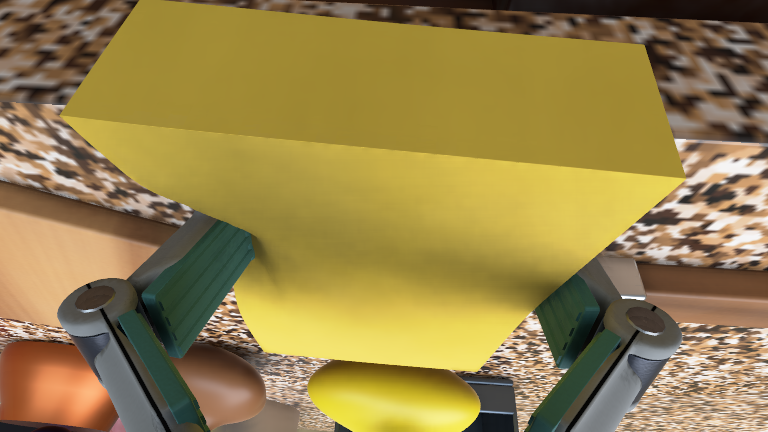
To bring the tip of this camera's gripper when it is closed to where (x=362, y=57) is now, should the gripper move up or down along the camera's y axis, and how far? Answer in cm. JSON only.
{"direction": "up", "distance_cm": 3.2}

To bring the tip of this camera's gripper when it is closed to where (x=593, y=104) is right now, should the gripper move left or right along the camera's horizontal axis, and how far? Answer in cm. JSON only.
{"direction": "right", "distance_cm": 3.7}

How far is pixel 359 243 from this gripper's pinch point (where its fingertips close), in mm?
43

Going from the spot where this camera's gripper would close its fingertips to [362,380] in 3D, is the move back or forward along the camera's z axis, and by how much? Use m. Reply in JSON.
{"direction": "forward", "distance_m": 0.106}

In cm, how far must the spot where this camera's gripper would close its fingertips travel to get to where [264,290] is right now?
4.7

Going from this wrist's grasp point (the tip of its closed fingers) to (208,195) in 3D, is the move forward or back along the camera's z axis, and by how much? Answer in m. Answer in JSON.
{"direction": "back", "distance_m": 0.051}

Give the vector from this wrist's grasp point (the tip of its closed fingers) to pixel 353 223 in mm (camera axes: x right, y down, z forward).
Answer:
(-5, -2, -51)

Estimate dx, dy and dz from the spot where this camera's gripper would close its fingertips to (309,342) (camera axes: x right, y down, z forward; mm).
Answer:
(-30, 50, 33)

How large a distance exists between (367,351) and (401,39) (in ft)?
0.442

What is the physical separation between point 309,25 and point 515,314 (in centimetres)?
10.0

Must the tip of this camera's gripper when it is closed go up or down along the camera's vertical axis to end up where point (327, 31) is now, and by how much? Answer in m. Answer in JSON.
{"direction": "up", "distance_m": 0.039}

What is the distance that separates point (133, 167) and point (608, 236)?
95 mm

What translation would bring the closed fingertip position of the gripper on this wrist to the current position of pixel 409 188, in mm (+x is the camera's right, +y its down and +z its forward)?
(6, -9, -66)

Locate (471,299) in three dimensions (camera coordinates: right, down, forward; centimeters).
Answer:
(2.6, 2.4, 11.6)

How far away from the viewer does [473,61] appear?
72 mm

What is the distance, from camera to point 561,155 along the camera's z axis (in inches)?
2.43

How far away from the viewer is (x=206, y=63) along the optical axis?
2.83 inches

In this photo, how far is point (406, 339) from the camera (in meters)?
0.155

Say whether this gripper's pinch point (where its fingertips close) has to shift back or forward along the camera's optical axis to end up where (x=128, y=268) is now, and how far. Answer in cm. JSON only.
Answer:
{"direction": "forward", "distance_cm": 2.9}

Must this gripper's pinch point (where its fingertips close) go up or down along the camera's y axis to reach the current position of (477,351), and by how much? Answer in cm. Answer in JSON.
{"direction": "down", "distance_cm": 5.1}
